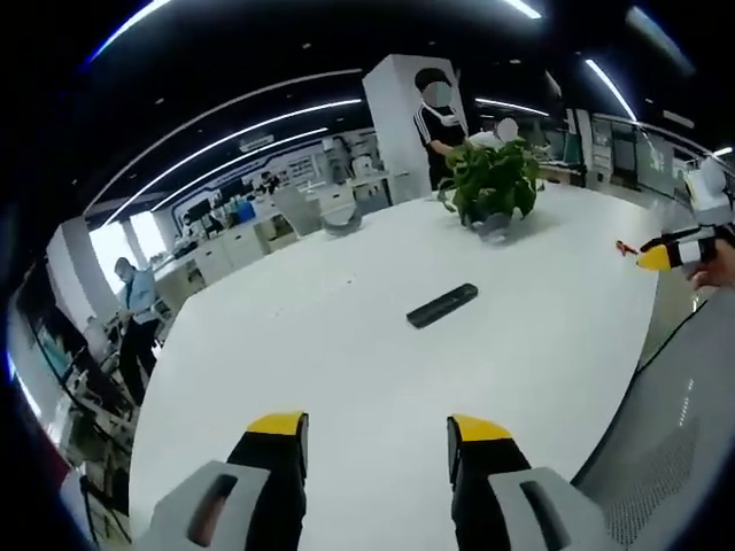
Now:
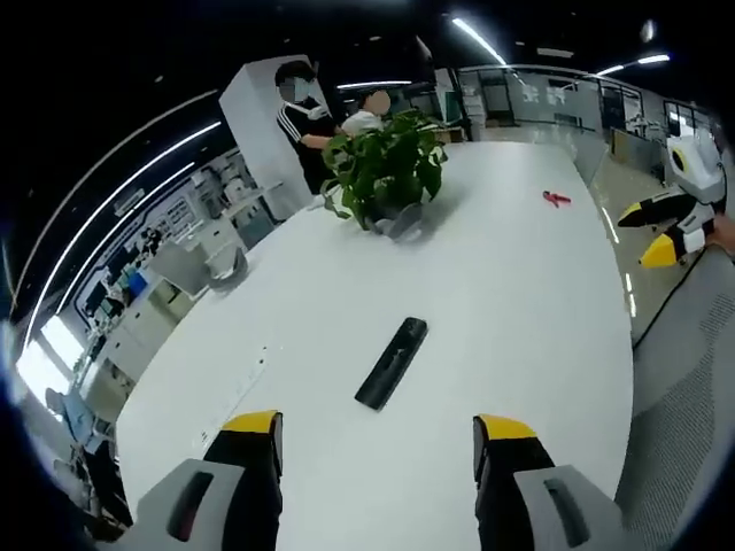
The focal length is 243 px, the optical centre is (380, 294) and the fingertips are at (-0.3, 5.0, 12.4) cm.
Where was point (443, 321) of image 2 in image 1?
[491, 296]
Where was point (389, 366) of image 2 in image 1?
[441, 305]
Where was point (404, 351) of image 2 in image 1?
[456, 300]
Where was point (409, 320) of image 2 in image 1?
[467, 285]
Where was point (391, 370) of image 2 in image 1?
[442, 307]
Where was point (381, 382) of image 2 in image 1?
[431, 313]
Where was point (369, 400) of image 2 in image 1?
[416, 320]
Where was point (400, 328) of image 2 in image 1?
[458, 288]
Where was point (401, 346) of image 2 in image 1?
[455, 296]
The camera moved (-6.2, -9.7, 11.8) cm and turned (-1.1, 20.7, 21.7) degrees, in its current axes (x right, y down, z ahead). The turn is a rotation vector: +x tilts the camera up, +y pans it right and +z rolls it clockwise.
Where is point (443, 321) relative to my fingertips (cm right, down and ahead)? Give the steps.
Match in image 1: (491, 296)
Lens distortion: too large to triangulate
Estimated depth ≈ 36.4 cm
Right of the camera ≈ 9.8 cm
Down from the camera ≈ 4.2 cm
Offset = (right, down, depth) - fingertips = (9.8, 4.2, 36.4) - (-0.3, 5.0, 12.4) = (10.1, -0.8, 24.0) cm
Is that point where the fingertips would close? no
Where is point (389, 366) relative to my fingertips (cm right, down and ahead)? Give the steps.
Match in image 1: (441, 305)
Lens distortion: small
Without the rotation = (441, 305) rotated by (1.1, -20.7, -21.7) degrees = (353, 294)
Shift in y = 294 - 366 = -72 px
Pixels from centre = 294 - 294 = 0 px
Depth = (focal length × move down - pixels from centre × move ahead) / shift = (243 × (-9.7) - 0 × 11.8) / (-72) = (-2357.1 - 0) / (-72) = -2357.1 / (-72) = 32.7 cm
Right of the camera ≈ 1.3 cm
Down from the camera ≈ 10.0 cm
Offset = (right, down, depth) - fingertips = (1.3, 10.0, 32.7) - (-0.3, 5.0, 12.4) = (1.6, 5.0, 20.3) cm
Is that point where the fingertips would close? no
